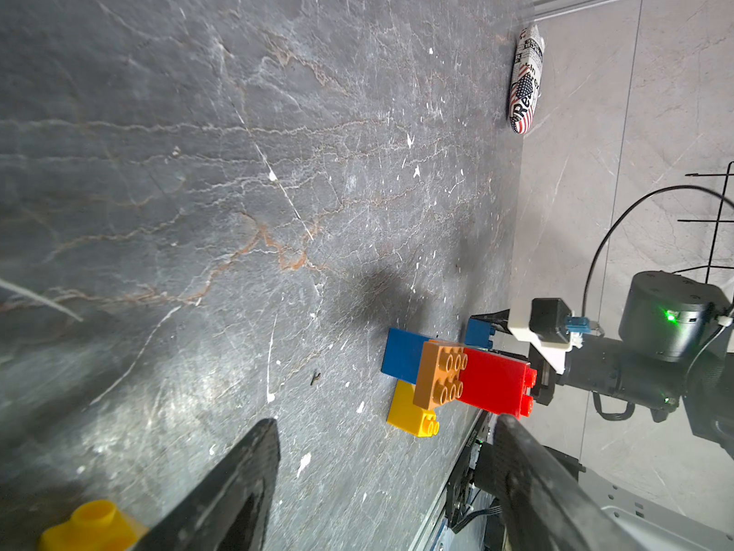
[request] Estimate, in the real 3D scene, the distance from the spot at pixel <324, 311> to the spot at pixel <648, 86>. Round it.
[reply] 74 cm
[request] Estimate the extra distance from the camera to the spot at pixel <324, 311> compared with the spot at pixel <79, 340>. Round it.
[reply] 8 cm
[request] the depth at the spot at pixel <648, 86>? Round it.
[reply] 53 cm
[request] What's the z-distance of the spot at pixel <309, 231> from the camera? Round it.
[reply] 15 cm
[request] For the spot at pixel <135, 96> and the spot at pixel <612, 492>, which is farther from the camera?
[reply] the spot at pixel <612, 492>
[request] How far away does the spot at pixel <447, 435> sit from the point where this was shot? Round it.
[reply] 39 cm
